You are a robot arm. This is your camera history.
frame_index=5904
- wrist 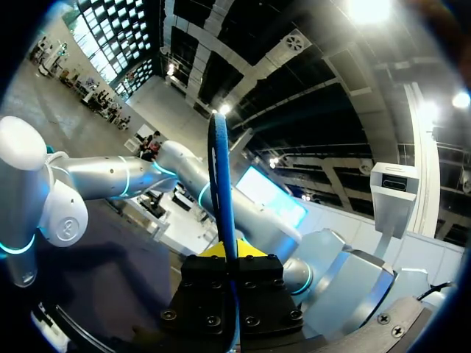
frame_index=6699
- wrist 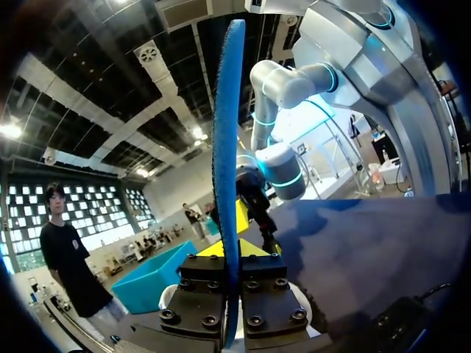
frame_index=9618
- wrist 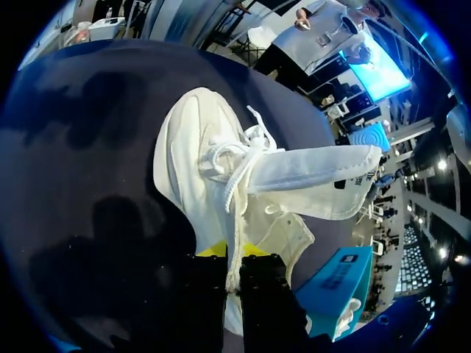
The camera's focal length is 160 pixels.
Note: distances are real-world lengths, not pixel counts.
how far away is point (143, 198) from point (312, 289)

39 cm

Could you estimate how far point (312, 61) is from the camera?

74 cm

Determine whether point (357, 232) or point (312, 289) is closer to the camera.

Point (312, 289)

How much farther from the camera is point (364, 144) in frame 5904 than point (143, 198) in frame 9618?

353 cm

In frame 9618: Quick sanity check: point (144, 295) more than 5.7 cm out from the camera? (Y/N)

Y

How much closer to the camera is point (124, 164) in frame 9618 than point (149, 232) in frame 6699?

710 cm

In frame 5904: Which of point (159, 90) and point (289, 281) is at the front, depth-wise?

Point (289, 281)

